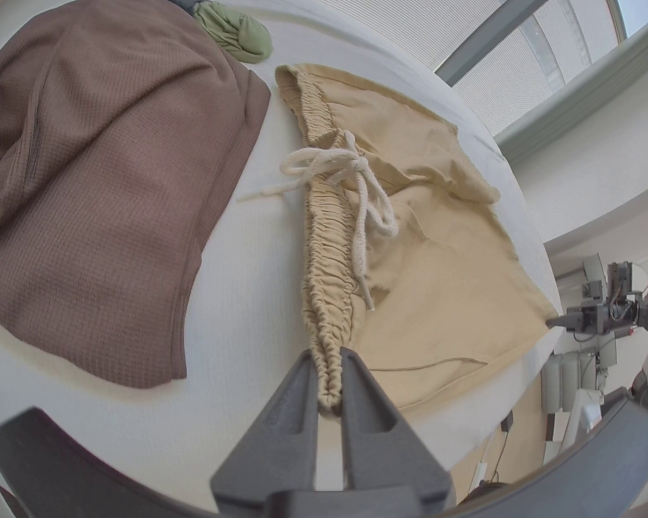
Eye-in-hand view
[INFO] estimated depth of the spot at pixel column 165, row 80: 3.8 inches
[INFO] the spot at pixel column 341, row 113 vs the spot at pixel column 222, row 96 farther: the spot at pixel column 341, row 113
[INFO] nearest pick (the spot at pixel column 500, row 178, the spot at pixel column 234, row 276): the spot at pixel column 234, row 276
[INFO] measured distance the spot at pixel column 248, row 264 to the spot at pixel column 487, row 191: 15.5 inches
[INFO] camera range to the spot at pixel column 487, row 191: 12.0 inches
